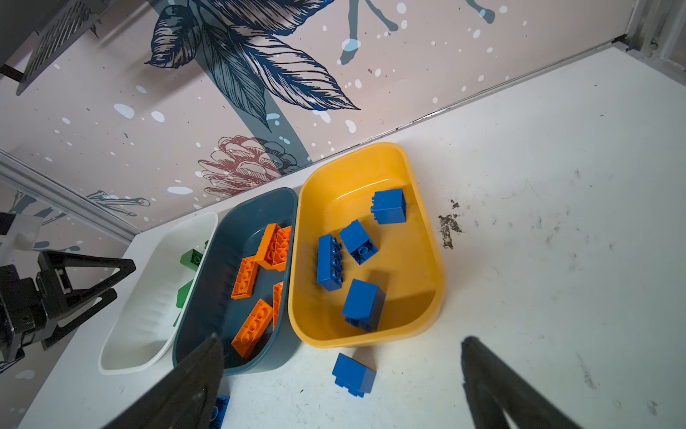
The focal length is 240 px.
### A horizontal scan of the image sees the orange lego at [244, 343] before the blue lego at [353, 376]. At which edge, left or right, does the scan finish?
Right.

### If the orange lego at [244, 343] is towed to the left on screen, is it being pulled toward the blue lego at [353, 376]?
No.

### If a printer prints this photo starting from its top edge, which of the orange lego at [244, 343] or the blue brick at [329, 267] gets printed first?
The blue brick.

